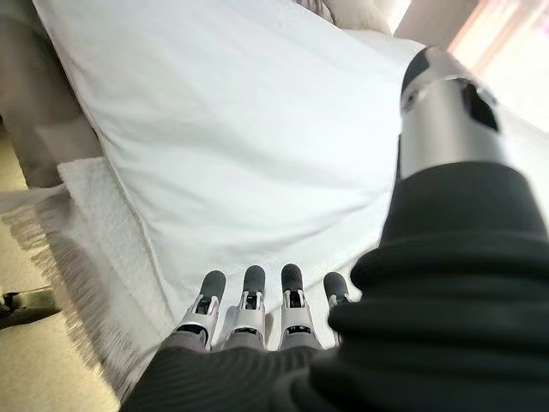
Compared with the point at 113,346, is the point at 216,167 farther from the camera?
Yep.

please estimate depth for the point at 460,55
I need it in cm.
264.8

Does the point at 315,292 sit beyond the 17 centimeters mark from the camera?
Yep.

Of the point at 243,145 and the point at 334,17, which lies nearer to the camera?
point at 243,145

Looking at this photo, what's the depth of the point at 196,228? I need it in cm.
33.7

Please compute the straight-line distance between the point at 243,145 and the point at 216,167. I need it in cm.
5.3

Tell me the distance between the point at 196,228 and the point at 113,346. I need it in cm.
15.0

